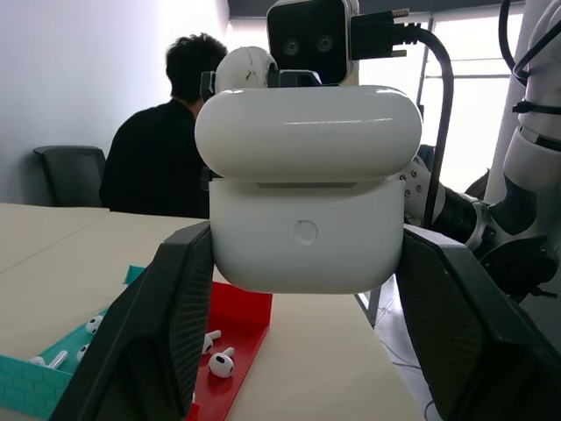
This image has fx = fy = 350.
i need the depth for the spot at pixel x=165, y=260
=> about 7.3 cm
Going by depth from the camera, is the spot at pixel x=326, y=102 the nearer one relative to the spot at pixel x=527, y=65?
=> yes
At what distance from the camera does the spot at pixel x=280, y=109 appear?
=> about 7.6 cm
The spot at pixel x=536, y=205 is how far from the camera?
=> about 28.9 cm
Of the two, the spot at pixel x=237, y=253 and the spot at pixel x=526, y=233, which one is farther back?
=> the spot at pixel x=526, y=233
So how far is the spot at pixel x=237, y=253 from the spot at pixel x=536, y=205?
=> about 30.5 cm
